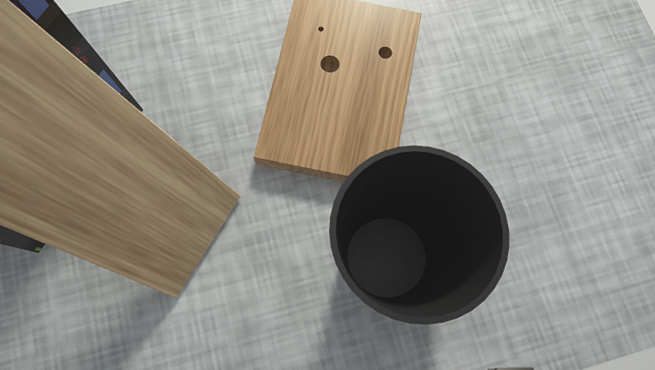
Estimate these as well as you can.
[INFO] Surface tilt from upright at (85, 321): 90 degrees
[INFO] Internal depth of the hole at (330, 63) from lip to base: 0.010 m
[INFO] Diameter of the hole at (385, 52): 0.010 m
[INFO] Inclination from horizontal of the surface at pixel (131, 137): 63 degrees
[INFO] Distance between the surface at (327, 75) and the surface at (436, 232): 0.132 m
